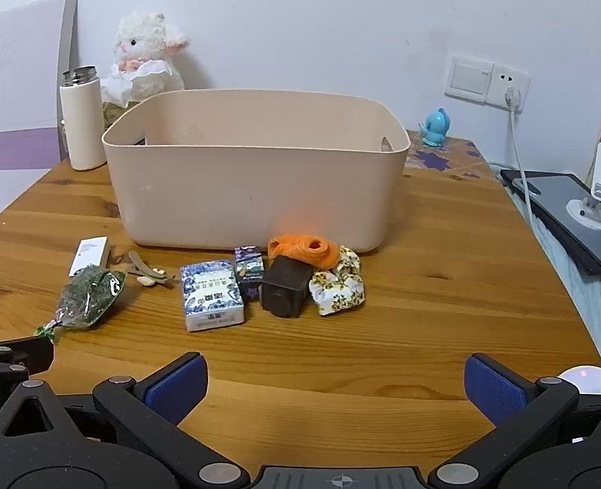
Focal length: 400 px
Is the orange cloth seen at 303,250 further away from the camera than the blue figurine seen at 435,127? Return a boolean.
false

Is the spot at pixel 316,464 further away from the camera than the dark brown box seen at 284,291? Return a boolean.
false

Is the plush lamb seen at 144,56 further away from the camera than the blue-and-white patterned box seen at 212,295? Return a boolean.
true

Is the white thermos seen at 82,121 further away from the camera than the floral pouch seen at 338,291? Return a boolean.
true

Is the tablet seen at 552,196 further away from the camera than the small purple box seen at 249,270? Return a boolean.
true

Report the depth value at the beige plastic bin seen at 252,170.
33 cm

